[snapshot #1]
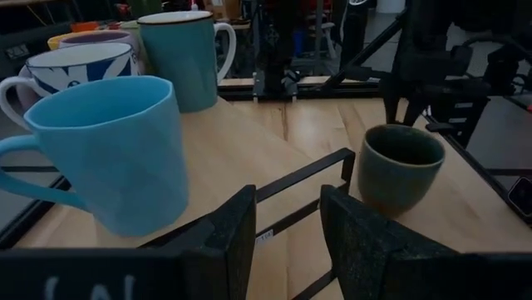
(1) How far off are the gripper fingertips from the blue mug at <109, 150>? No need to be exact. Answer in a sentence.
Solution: The gap from the gripper tips to the blue mug at <109, 150> is around 0.11 m.
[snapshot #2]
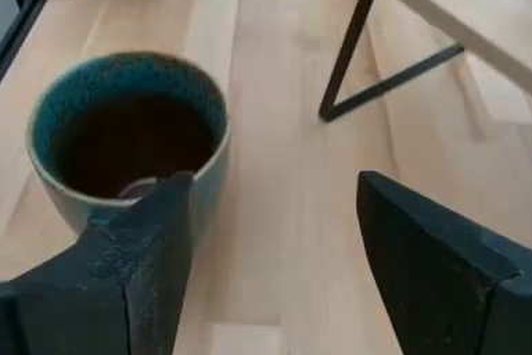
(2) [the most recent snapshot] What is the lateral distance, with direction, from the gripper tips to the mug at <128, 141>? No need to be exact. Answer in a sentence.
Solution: Centering the tool tip on the mug at <128, 141> calls for a sideways translation of 0.08 m to the left.
